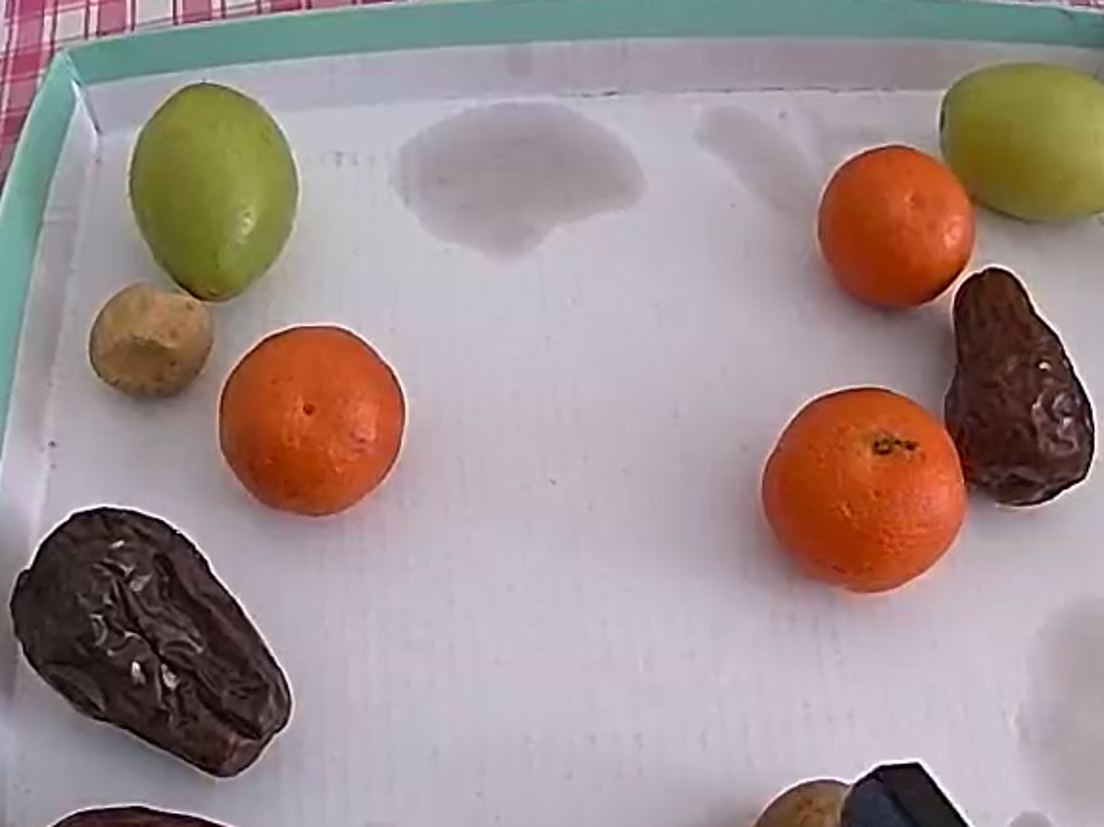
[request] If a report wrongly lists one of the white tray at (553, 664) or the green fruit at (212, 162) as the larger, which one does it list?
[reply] The green fruit
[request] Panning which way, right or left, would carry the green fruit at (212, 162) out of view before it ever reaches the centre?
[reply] Right
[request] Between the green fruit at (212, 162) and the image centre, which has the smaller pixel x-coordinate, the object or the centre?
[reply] The object
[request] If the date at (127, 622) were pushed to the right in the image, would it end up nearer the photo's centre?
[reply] Yes
